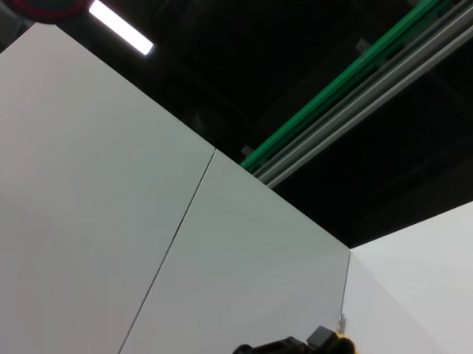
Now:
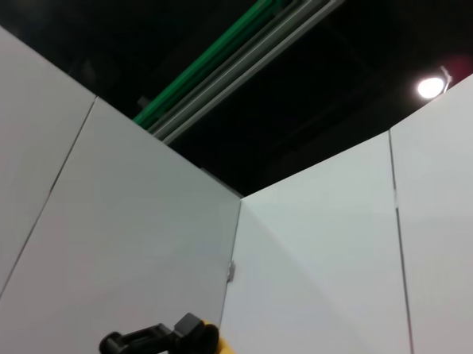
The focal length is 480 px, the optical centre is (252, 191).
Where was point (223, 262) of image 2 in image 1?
[334, 314]
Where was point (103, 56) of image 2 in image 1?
[212, 109]
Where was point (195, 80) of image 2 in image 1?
[297, 129]
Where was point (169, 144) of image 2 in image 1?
[270, 190]
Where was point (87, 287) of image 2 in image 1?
[204, 333]
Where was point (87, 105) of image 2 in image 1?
[207, 156]
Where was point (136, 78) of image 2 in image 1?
[241, 129]
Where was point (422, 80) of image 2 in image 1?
out of view
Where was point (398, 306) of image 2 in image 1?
out of view
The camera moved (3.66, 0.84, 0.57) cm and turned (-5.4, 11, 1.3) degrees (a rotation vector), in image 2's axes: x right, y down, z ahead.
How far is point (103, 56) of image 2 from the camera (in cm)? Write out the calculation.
In image 1: (212, 109)
Lens distortion: small
With the camera's turn undone = (212, 109) rotated by (5.4, -11, -1.3) degrees = (112, 60)
Shift in x = 112 - 103 = 9 px, too small to triangulate
Depth by eye ≈ 258.3 cm
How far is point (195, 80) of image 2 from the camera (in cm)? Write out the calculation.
In image 1: (297, 129)
Lens distortion: small
With the camera's turn undone = (297, 129) rotated by (5.4, -11, -1.3) degrees = (203, 82)
Shift in x = 203 - 195 = 8 px, too small to triangulate
Depth by eye ≈ 232.2 cm
